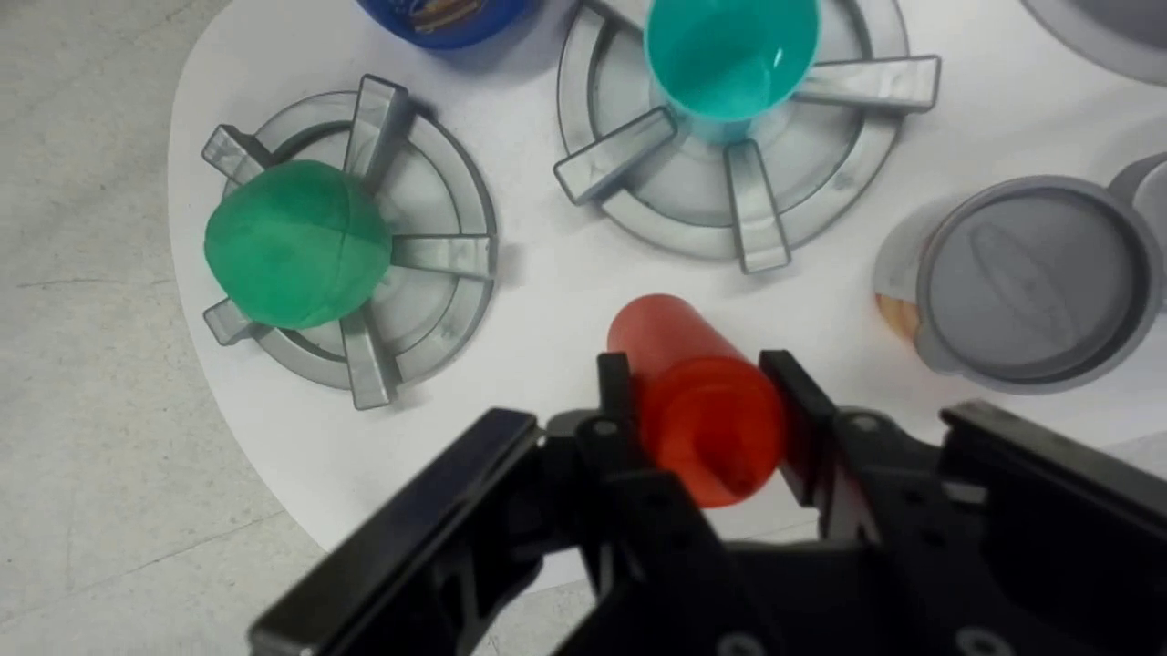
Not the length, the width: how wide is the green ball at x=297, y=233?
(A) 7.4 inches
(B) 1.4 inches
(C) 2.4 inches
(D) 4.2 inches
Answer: C
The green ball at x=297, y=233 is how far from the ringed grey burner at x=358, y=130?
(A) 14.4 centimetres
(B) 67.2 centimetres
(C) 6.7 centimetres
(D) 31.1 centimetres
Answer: C
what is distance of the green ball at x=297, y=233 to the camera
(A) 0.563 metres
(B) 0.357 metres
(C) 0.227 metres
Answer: C
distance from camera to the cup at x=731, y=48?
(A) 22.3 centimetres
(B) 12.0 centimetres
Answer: A
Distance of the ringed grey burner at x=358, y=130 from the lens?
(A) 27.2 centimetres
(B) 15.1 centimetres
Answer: A
